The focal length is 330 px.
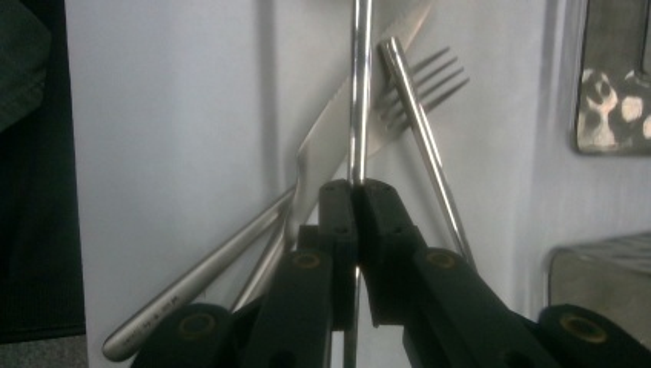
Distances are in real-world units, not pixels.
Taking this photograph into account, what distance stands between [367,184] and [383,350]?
112 mm

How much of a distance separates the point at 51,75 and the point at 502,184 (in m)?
0.245

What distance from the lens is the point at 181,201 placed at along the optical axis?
142 millimetres

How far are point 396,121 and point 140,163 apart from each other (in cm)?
11.5

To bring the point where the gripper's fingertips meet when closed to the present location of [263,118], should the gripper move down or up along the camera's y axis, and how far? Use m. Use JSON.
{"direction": "up", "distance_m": 0.035}

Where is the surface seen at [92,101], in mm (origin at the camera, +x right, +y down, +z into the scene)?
(-91, -32, 130)

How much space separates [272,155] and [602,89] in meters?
0.172

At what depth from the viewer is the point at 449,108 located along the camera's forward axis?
0.552 feet

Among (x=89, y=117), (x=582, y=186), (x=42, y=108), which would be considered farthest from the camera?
(x=582, y=186)

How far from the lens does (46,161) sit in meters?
0.174

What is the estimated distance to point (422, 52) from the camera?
162mm

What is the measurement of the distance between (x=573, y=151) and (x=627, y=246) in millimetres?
65

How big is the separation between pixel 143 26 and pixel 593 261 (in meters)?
0.241

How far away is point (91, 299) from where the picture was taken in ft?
0.450

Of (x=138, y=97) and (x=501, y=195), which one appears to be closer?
(x=138, y=97)

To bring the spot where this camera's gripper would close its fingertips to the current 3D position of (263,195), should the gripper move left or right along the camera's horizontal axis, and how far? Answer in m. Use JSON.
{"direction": "left", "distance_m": 0.036}

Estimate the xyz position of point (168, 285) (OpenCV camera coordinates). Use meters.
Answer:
(-0.068, 0.044, 0.144)

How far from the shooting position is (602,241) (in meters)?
0.203

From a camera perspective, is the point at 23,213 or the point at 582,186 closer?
the point at 23,213

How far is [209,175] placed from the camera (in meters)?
0.143

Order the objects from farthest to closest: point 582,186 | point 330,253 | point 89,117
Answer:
1. point 582,186
2. point 89,117
3. point 330,253

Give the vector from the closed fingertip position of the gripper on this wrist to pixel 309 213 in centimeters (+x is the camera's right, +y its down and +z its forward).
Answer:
(-1.6, 0.7, 3.5)

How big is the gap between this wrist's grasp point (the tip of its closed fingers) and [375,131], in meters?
0.057

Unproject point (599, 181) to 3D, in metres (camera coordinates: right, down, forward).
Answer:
(0.164, -0.001, 0.198)

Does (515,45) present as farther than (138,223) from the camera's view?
Yes

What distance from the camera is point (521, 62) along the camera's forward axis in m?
0.176

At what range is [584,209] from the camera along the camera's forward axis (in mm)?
197
